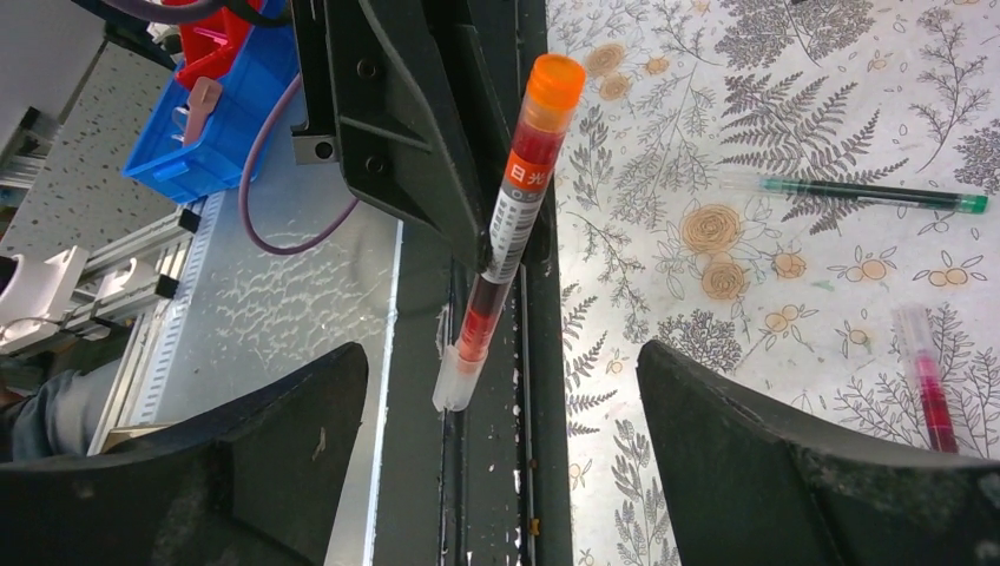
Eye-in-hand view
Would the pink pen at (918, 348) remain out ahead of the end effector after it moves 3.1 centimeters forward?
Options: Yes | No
Yes

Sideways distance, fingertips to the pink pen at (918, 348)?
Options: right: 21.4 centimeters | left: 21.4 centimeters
right: 21.4 centimeters

